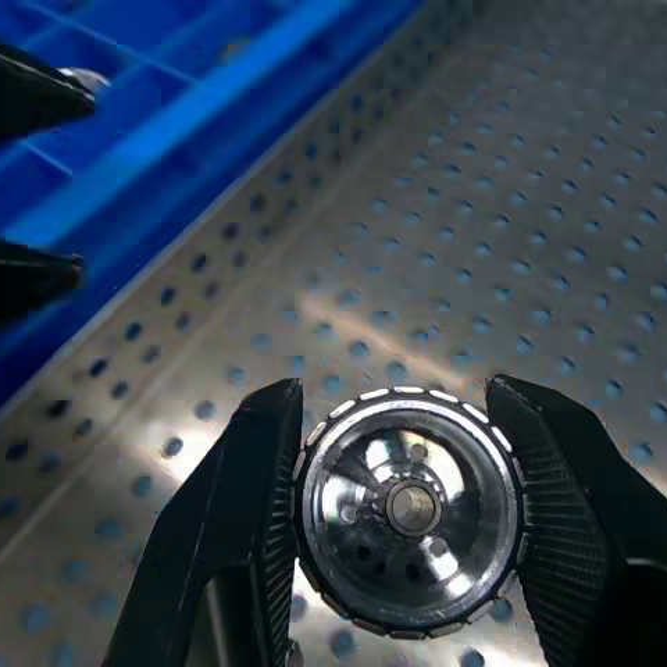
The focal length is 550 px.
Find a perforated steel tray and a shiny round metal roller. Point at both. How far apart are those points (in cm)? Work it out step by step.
Perforated steel tray: at (544, 202), depth ≈ 22.8 cm
Shiny round metal roller: at (412, 500), depth ≈ 7.9 cm
Offset in the image plane ≈ 11.2 cm
Depth offset = 22.8 − 7.9 = 14.9 cm
Total distance = √(offset in the image plane² + depth offset²) = √(11.2² + 14.9²) = 18.6 cm
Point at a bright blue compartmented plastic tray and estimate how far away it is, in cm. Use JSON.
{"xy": [214, 77], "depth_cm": 18.3}
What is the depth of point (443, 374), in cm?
19.2
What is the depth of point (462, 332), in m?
0.200
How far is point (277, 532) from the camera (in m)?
0.068
